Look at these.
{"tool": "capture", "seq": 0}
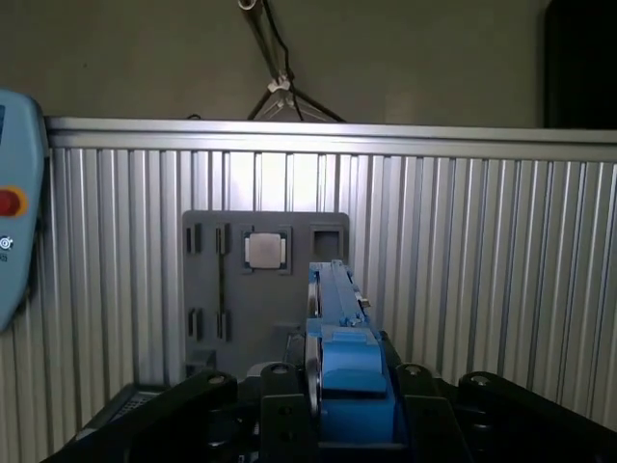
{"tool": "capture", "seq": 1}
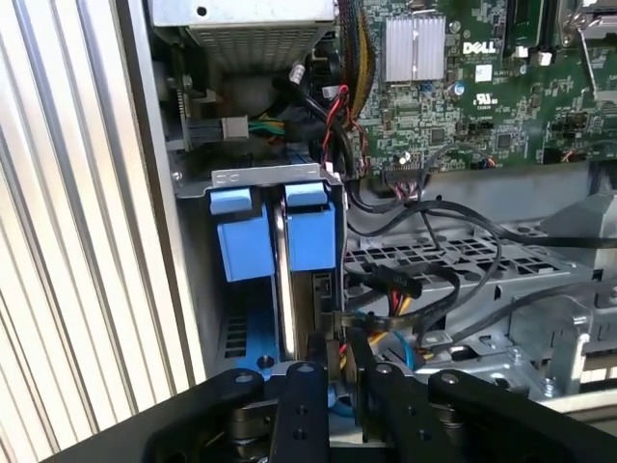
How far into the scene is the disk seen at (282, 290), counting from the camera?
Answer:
18.2 centimetres.
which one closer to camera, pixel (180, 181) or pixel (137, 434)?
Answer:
Pixel (137, 434).
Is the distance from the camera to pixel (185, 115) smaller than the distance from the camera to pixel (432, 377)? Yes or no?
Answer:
No.
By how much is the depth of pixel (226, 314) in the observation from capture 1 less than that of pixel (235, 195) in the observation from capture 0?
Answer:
19.1 centimetres.
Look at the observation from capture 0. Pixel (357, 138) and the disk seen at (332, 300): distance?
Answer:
33.1 centimetres.
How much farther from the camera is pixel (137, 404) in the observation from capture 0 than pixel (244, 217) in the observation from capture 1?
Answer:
31.3 centimetres.
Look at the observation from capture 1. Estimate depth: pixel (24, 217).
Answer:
30.3 centimetres.
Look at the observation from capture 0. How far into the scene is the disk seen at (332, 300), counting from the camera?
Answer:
17.1 centimetres.
